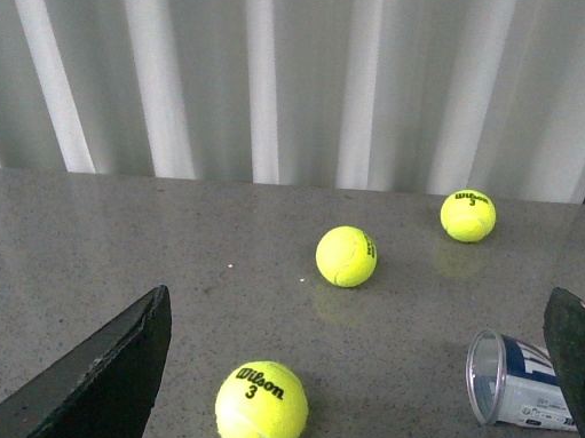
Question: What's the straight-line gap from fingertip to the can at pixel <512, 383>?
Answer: Around 28.6 cm

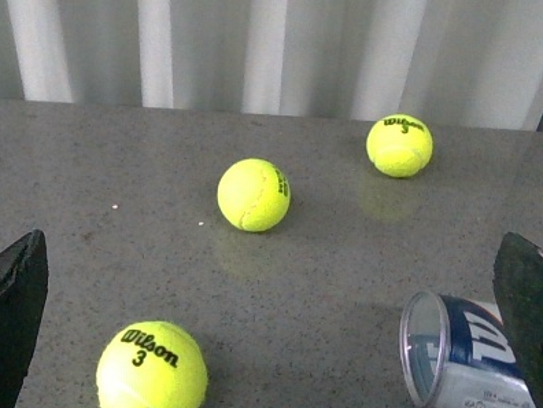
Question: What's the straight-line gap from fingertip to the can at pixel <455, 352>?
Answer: Around 28.6 cm

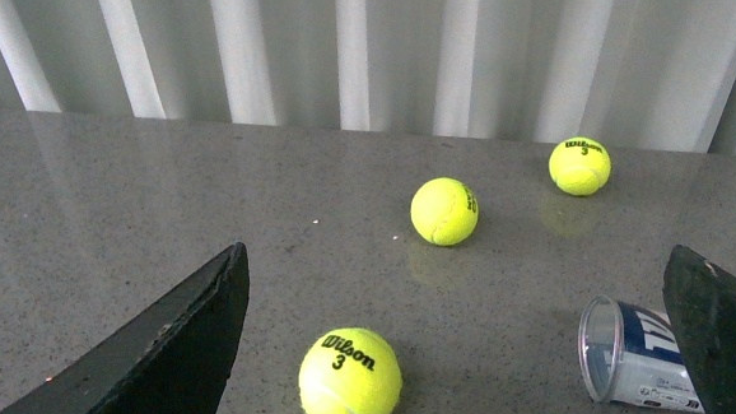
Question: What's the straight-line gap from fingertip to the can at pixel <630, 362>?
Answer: Around 28.6 cm

